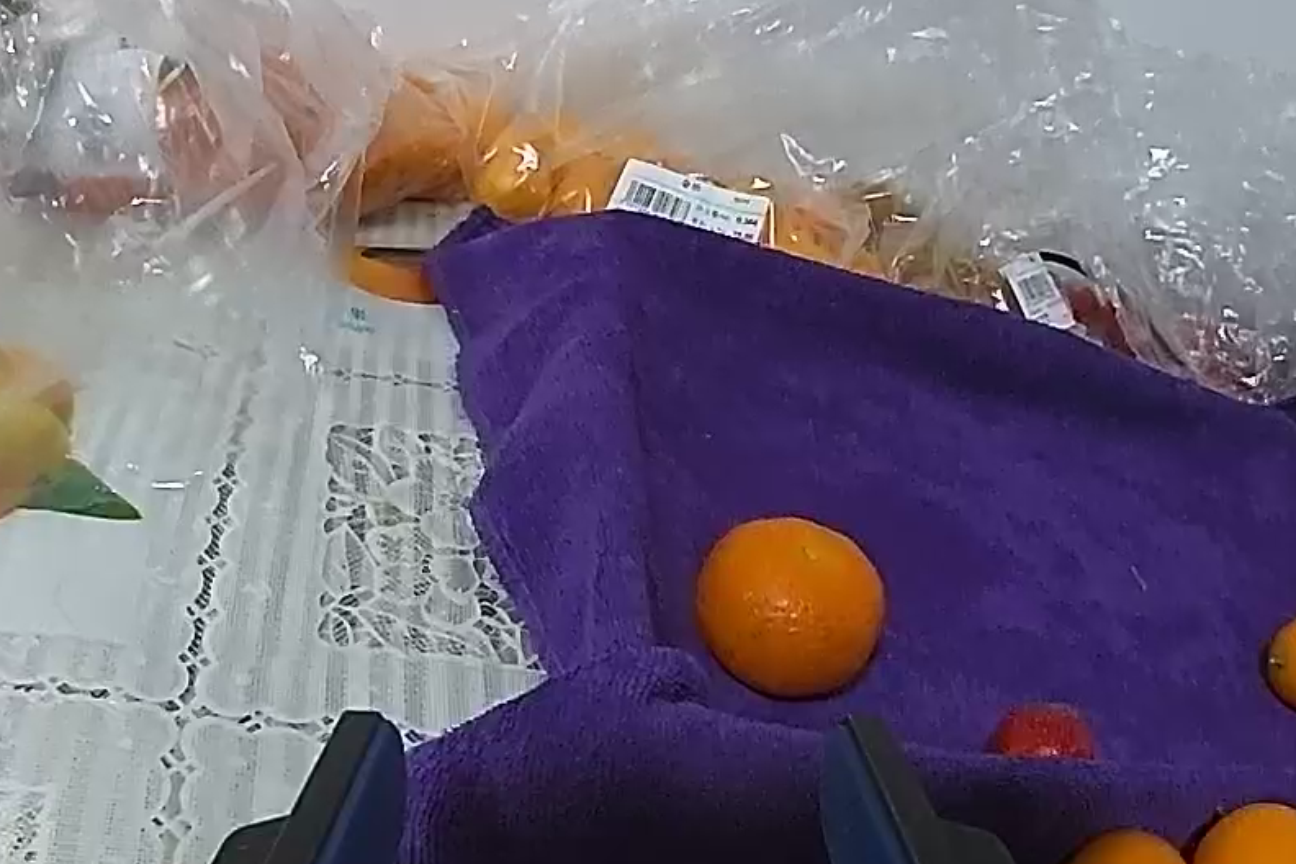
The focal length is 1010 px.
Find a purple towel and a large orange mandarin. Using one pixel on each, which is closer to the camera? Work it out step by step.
Purple towel: pixel (1080, 529), depth: about 30.9 cm
Large orange mandarin: pixel (789, 596), depth: about 20.2 cm
Comparison: 20.2 < 30.9
Answer: large orange mandarin
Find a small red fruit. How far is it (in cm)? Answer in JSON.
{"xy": [1035, 729], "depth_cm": 20.2}
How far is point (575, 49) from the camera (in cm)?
37.4
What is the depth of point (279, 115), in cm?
28.9
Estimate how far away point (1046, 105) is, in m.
0.41
